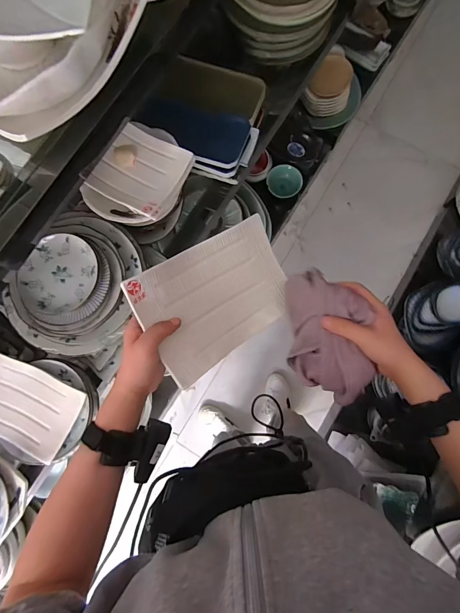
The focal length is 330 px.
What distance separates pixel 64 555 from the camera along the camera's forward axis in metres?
0.317

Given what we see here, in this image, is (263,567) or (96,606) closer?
(263,567)

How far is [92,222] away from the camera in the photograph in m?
0.657

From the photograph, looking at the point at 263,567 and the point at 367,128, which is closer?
the point at 263,567

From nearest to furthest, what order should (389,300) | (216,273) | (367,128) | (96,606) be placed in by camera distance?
(96,606), (216,273), (389,300), (367,128)

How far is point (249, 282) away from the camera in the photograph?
464 mm

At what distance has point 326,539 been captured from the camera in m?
0.248

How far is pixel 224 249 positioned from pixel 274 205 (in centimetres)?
114.4

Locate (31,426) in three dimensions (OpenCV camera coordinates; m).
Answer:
(-0.393, 0.238, 0.663)

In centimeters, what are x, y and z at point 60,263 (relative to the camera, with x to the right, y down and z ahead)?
(-31.8, -8.2, 62.0)

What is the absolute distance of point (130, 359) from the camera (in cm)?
37.3

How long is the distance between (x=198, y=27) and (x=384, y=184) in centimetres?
111.5

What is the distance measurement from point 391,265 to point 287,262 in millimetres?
469

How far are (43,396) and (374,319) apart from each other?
24.80 inches

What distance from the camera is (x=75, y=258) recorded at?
615 mm

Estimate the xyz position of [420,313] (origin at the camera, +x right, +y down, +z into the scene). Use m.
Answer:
(0.688, 0.024, 1.175)

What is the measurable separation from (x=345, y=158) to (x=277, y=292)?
134.3cm

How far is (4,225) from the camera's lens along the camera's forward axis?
1.550ft

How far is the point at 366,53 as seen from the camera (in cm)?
143.4

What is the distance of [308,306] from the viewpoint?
41.4 centimetres

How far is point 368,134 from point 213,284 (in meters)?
1.487

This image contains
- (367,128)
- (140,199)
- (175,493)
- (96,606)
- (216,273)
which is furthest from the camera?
(367,128)

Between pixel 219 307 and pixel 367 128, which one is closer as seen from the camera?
pixel 219 307
